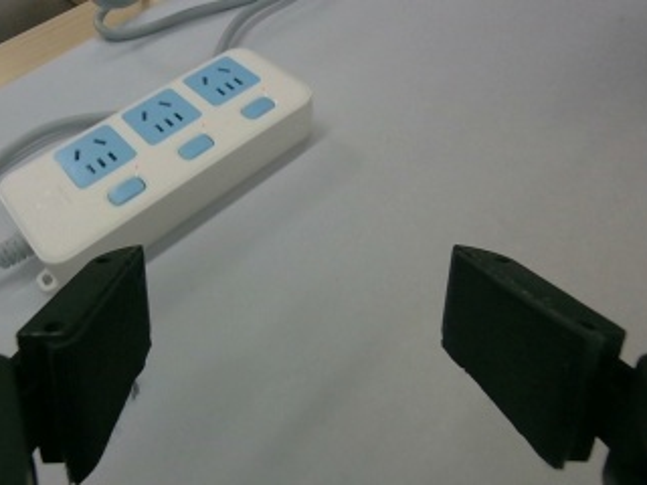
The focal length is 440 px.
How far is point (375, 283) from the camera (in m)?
0.21
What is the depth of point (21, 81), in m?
0.32
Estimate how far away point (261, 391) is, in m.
0.19
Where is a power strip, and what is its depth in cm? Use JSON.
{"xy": [106, 190], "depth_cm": 21.4}
